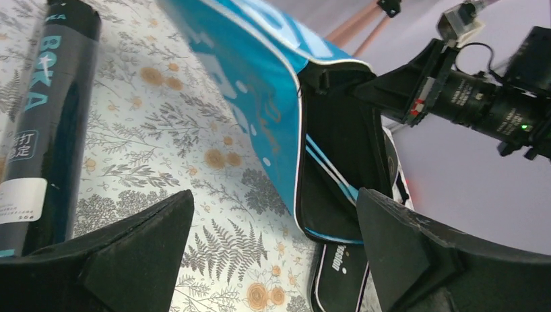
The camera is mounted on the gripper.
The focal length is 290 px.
Prompt: quick q: pixel 488,207 farther from cam than pixel 369,246?
Options: No | Yes
Response: Yes

Prompt: Who is nearer to the camera, pixel 514,207 or pixel 249,168?
Options: pixel 514,207 | pixel 249,168
Response: pixel 249,168

Prompt: Depth order question: does pixel 527,210 come after pixel 161,100 going away from the camera?
Options: No | Yes
Response: Yes

Prompt: How far apart are pixel 161,100 and pixel 249,168 in real space, point to point?
Options: 28.1 cm | 19.7 cm
Response: 19.7 cm

